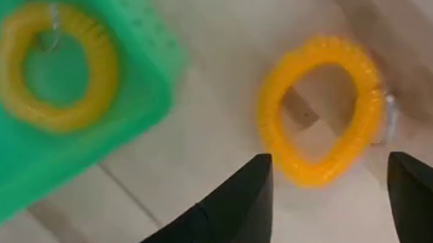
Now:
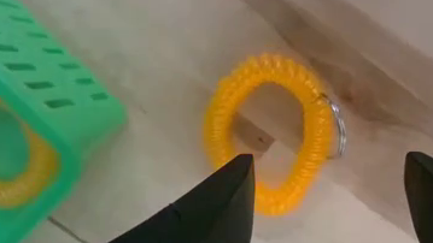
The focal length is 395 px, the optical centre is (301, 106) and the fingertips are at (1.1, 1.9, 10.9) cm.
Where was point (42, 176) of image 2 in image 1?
[95, 110]
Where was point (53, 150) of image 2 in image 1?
[114, 87]
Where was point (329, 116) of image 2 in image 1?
[381, 105]
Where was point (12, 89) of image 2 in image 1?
[125, 20]
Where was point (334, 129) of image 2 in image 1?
[382, 119]
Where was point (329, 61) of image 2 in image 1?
[388, 57]
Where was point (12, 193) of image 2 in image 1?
[62, 119]
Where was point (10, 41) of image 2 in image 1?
out of view
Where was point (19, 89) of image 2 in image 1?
[127, 22]
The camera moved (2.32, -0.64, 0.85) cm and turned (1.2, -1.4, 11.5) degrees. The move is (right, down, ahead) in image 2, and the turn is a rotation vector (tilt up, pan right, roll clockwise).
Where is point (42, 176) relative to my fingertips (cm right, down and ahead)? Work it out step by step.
Match in image 1: (95, 110)
Lens distortion: small
With the camera's turn undone = (95, 110) rotated by (-1.2, 1.4, -11.5) degrees = (112, 158)
Disparity in x = 112 - 42 = 70 px
Pixels from centre = 112 - 301 = -189 px
Depth = (focal length * move right - pixels from centre * move ahead) / disparity = (395 * 2.32 - (-189) * 0.85) / 70 = (916.4 - (-160.65)) / 70 = 1077.05 / 70 = 15.4 cm
Right of the camera = (x - centre x) * depth / focal length = (42 - 301) * 15.4 / 395 = -10.1 cm
Down from the camera = (y - centre y) * depth / focal length = (176 - 106) * 15.4 / 395 = 2.7 cm
Offset = (right, down, depth) - fingertips = (-10.1, 2.7, 15.4) - (1.1, 1.9, 10.9) = (-11.2, 0.8, 4.5) cm
Between the fingers? no
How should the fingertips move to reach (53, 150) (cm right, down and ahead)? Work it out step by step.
Match in image 1: (114, 87)
Lens distortion: small
With the camera's turn undone = (114, 87) rotated by (-1.2, 1.4, -11.5) degrees = (126, 132)
Disparity in x = 126 - 53 = 73 px
Pixels from centre = 126 - 301 = -175 px
Depth = (focal length * move right - pixels from centre * move ahead) / disparity = (395 * 2.32 - (-175) * 0.85) / 73 = (916.4 - (-148.75)) / 73 = 1065.15 / 73 = 14.6 cm
Right of the camera = (x - centre x) * depth / focal length = (53 - 301) * 14.6 / 395 = -9.2 cm
Down from the camera = (y - centre y) * depth / focal length = (150 - 106) * 14.6 / 395 = 1.6 cm
Offset = (right, down, depth) - fingertips = (-9.2, 1.6, 14.6) - (1.1, 1.9, 10.9) = (-10.3, -0.3, 3.7) cm
Between the fingers? no
